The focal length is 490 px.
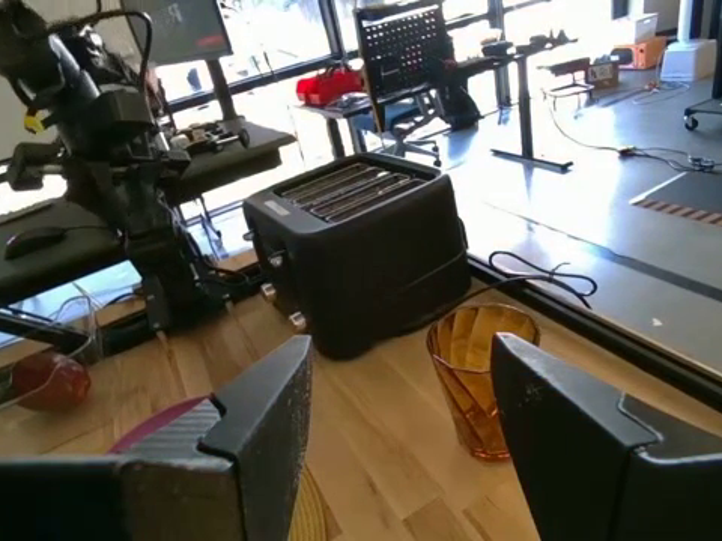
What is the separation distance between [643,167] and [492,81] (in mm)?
1821

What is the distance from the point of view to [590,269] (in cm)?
222.0

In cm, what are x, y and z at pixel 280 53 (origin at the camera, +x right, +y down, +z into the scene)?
(-58.4, -157.6, 352.6)

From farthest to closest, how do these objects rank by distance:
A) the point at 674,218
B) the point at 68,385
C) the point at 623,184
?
the point at 623,184 > the point at 674,218 > the point at 68,385

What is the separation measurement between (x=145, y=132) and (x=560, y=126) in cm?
402.0

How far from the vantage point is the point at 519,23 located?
441.3cm

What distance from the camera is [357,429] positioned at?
1.624 ft

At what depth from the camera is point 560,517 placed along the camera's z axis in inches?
3.01

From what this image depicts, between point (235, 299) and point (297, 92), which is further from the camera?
point (297, 92)

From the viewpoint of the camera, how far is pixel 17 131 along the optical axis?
9.255 ft

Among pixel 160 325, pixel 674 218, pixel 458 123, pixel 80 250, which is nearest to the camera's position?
pixel 160 325

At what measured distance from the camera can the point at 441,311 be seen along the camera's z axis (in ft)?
2.087

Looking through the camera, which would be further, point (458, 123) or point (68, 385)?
point (458, 123)

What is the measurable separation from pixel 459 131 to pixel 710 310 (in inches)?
118.11

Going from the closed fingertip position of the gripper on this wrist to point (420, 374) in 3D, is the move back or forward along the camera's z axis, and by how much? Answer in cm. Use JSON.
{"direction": "forward", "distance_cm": 43.5}

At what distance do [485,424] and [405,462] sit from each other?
0.294 ft

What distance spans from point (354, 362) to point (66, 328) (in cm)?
42.8

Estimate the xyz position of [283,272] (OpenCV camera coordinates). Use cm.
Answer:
(-9.5, 0.3, 60.2)

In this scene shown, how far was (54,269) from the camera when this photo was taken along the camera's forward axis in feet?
3.143

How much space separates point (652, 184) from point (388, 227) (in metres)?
2.823

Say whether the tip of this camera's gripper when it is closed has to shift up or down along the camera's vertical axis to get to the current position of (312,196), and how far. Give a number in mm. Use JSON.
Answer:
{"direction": "up", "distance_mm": 118}

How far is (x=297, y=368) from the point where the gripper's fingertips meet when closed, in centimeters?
3.1

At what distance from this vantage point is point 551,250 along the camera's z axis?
2432 millimetres

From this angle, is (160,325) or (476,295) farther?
(160,325)

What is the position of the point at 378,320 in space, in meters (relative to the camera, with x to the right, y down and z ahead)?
(0.021, 0.061, 0.592)

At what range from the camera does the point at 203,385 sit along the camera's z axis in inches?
24.11

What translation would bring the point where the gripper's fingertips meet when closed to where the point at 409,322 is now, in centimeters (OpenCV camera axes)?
(5.2, 4.7, 50.7)
